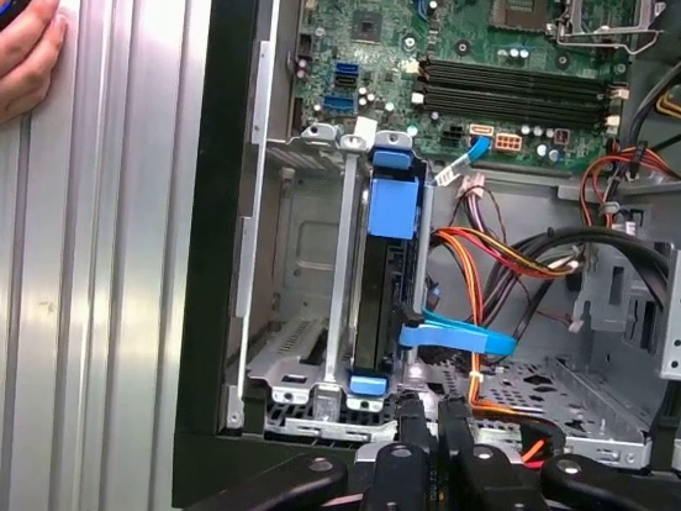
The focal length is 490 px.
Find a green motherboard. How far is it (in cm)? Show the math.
Position in the image: (423, 38)
Endpoints: (300, 36), (627, 57)
Size in pixels = sqrt((627 - 300)^2 + (57 - 36)^2) = 328 px
True size: about 24.1 cm
Depth = focal length * true size / size in pixels = 490 * 24.1 / 328 = 36.0 cm
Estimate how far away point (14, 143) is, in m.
0.37
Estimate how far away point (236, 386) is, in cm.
21.9
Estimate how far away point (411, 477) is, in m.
0.10
